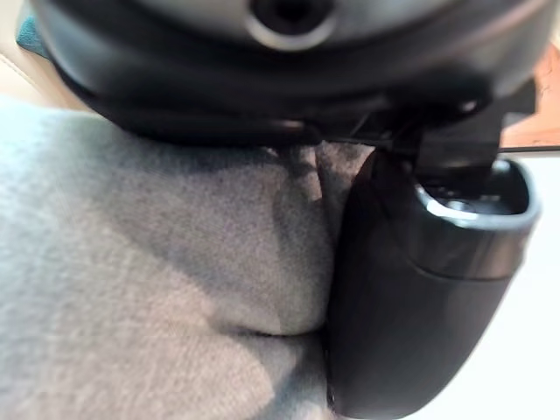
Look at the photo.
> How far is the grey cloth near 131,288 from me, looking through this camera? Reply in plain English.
Measured from the camera, the grey cloth near 131,288 is 5.2 cm away.
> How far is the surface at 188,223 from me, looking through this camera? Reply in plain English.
The picture puts the surface at 188,223 at a depth of 6.0 cm.
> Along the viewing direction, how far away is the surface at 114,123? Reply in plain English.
The camera sees the surface at 114,123 at a depth of 5.9 cm.
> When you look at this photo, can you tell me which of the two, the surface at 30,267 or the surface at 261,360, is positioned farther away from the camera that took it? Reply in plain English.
Between the surface at 30,267 and the surface at 261,360, the object deeper in the scene is the surface at 261,360.
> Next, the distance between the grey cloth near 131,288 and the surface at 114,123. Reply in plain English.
Measured point to point, the grey cloth near 131,288 and the surface at 114,123 are 3.7 cm apart.
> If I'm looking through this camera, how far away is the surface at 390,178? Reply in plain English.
The camera is separated from the surface at 390,178 by 6.2 cm.
